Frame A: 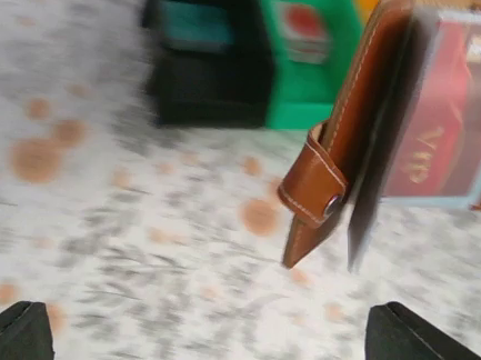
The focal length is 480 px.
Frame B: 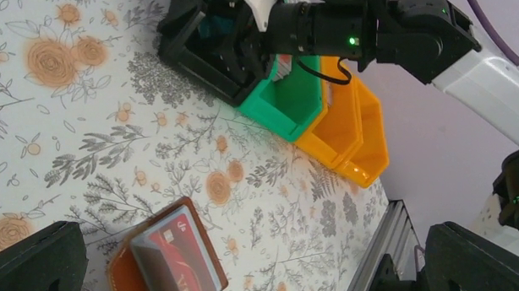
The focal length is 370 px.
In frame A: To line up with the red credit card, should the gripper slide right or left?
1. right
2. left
1

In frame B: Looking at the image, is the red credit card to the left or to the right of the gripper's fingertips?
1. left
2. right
1

